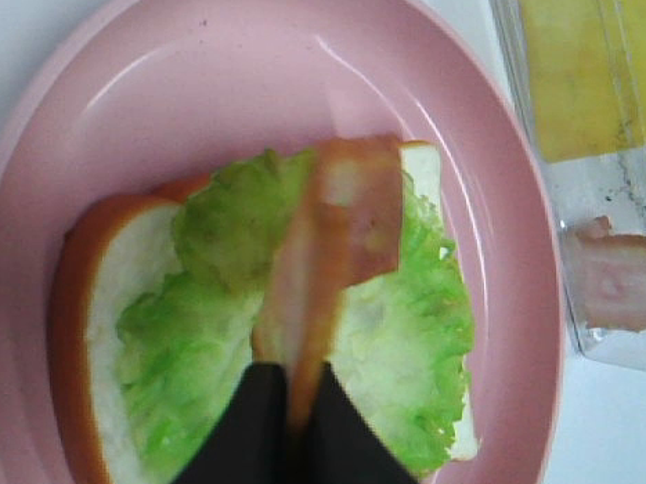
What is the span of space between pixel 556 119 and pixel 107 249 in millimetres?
210

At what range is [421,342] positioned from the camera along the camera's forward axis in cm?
21.4

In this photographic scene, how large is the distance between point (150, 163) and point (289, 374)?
0.091 m

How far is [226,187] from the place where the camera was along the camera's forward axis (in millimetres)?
167

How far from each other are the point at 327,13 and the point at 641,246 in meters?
0.165

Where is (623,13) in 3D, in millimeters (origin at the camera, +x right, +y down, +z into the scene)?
(110, -85, 260)

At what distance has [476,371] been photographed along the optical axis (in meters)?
0.261

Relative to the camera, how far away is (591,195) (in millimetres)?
295

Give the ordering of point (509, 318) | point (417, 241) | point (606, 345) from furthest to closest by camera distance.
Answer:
point (606, 345)
point (509, 318)
point (417, 241)

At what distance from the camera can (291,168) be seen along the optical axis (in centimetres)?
17.9

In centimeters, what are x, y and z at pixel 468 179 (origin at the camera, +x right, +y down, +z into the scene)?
(5.3, -2.3, 25.2)

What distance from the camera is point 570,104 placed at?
0.287 meters

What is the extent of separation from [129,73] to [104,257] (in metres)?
0.050

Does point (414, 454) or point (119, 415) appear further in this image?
point (414, 454)

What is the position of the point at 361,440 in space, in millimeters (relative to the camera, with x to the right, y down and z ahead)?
(5, 26, 91)

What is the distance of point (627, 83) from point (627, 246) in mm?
67

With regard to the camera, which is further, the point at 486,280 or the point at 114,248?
the point at 486,280

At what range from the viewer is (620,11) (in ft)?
0.854

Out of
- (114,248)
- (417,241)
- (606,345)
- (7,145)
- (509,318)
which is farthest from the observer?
(606,345)

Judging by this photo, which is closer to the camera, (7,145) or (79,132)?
(7,145)

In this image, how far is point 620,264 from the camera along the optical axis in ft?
0.970

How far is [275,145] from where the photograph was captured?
209 millimetres

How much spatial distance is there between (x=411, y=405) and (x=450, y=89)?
4.17 inches
